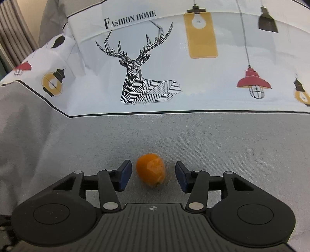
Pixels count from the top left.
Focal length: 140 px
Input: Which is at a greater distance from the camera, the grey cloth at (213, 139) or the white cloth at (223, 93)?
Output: The white cloth is the farther one.
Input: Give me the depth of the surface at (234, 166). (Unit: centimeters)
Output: I'd say 16.1 centimeters.
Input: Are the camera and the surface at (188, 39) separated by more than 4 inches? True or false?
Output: true
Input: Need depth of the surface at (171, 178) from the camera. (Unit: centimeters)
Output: Roughly 17.5 centimeters.
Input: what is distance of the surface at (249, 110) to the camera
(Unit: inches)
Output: Looks like 8.0 inches.
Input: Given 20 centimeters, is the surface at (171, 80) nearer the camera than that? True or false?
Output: false
